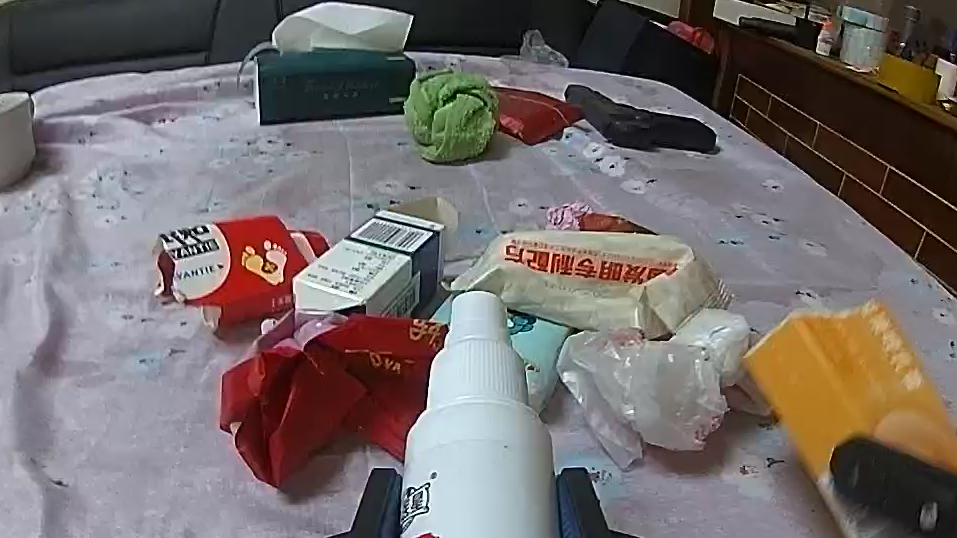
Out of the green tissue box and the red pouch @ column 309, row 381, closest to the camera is the red pouch.
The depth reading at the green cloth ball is 431 mm.
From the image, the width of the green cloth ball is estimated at 70 mm.
